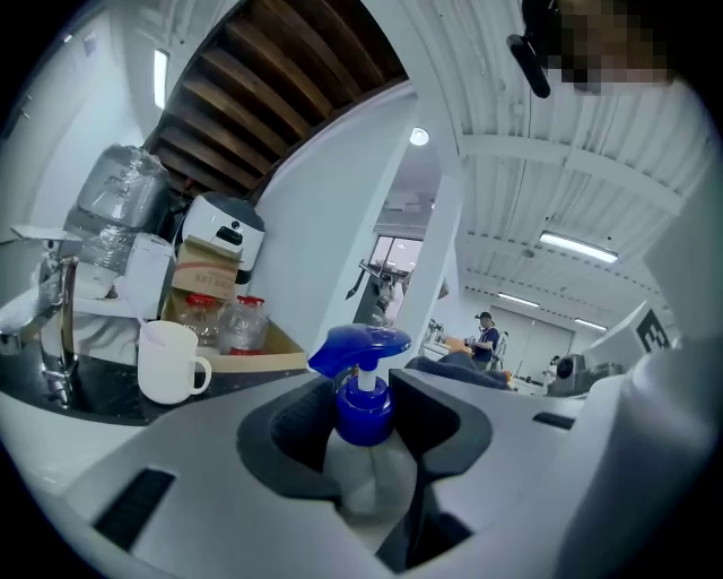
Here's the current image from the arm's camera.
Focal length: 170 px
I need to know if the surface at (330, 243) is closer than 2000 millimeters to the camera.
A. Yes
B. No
A
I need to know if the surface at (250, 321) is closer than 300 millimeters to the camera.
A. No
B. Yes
A
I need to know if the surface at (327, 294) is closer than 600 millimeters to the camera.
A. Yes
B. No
B
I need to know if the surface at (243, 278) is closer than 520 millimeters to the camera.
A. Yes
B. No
B
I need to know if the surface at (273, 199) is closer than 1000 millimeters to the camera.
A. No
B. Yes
A
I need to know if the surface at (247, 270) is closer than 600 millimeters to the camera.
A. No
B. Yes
A
